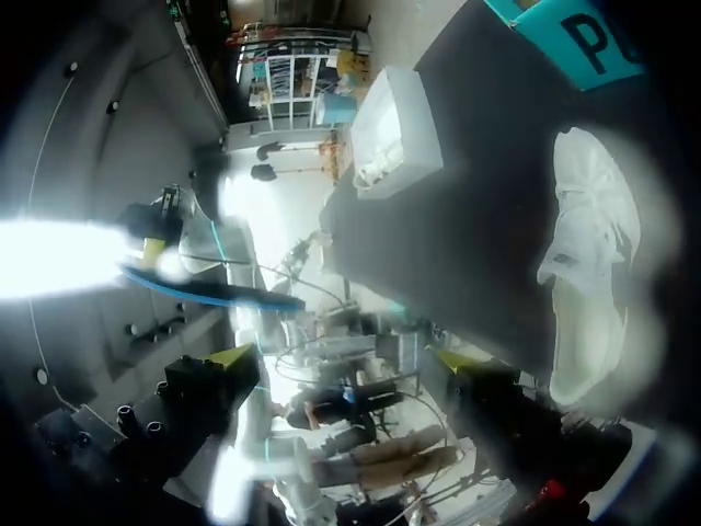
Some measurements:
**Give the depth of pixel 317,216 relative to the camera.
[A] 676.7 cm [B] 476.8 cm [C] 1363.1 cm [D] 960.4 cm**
[B]

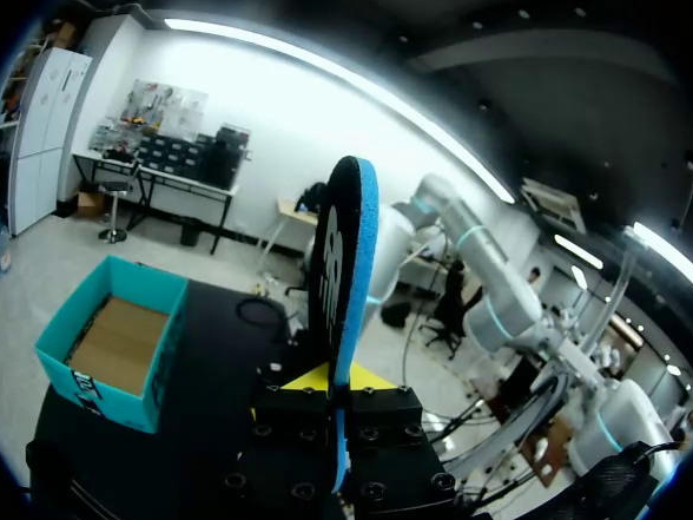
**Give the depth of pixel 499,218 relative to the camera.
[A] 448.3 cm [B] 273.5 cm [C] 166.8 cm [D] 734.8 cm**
[A]

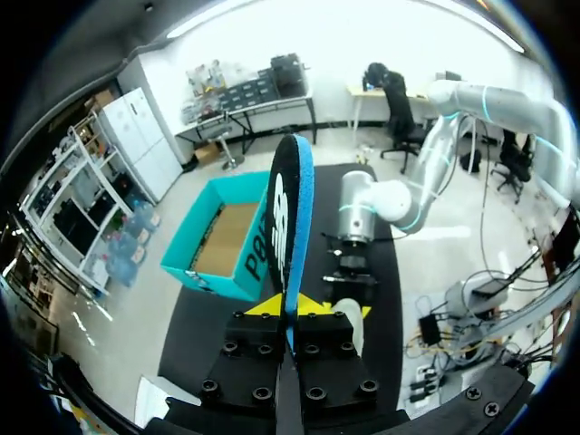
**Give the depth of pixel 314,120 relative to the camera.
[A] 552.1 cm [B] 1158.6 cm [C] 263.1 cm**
[C]

